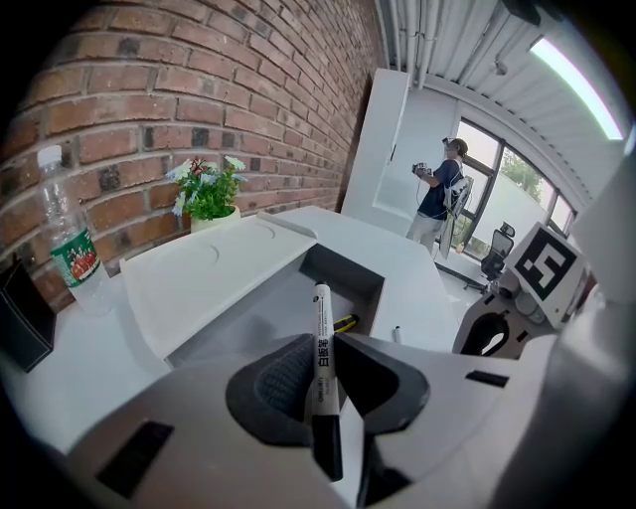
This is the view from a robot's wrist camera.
Operator: Judge whether the spot at pixel (278, 243) lies more than 94 millimeters away from the camera. Reply YES or NO.
Robot: YES
Operator: Check: the spot at pixel (294, 315) nearer than 400 millimeters to camera? Reply YES or NO.
Robot: YES
Operator: What distance is there between the spot at pixel (238, 321) and the spot at pixel (397, 213) (mm)?
Robot: 1292
Operator: Which has the larger distance to the camera, the spot at pixel (276, 241) or the spot at pixel (238, 321)?
Robot: spot at pixel (276, 241)
Operator: how far between the spot at pixel (276, 241) and the spot at pixel (294, 315)
Use mm.
Robot: 109
Operator: dist the spot at pixel (278, 243) to the spot at pixel (297, 322) (mm)?
Robot: 112
Operator: Which is the closer of the two, the spot at pixel (297, 322) or the spot at pixel (397, 213)?
Robot: spot at pixel (297, 322)
